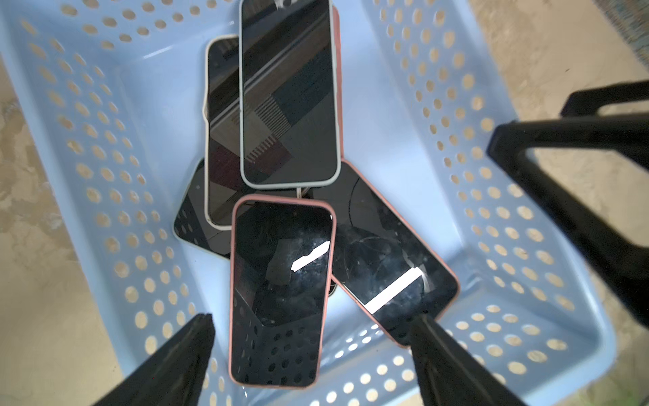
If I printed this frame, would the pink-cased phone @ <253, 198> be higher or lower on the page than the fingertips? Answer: higher
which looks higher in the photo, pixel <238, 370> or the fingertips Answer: the fingertips
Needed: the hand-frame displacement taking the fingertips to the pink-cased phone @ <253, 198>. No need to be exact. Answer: 2 in to the left, then 1 in up, then 3 in forward
